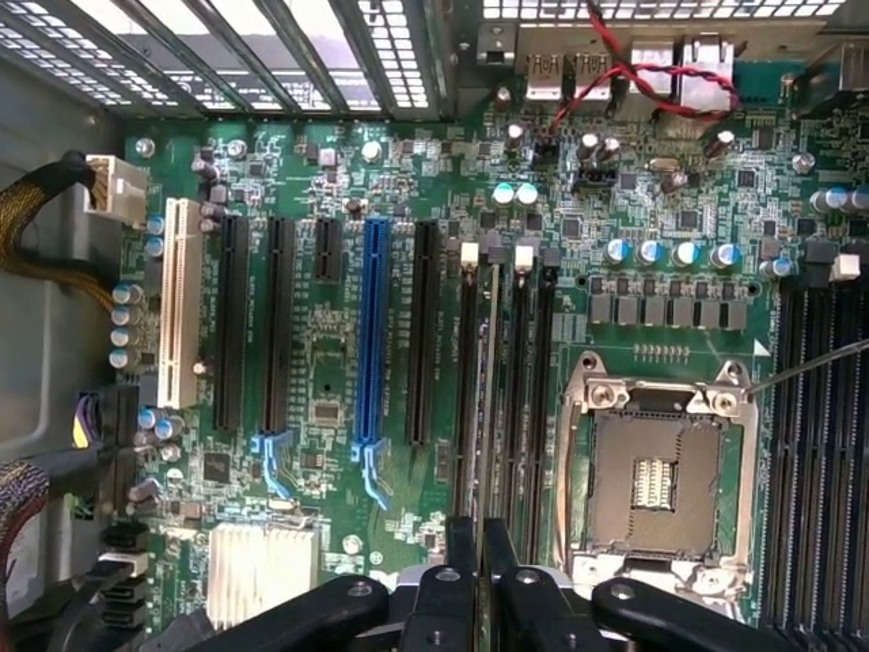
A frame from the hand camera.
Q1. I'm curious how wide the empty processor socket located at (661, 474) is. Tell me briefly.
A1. 4.9 cm or so.

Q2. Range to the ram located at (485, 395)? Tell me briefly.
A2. It's about 21.6 cm away.

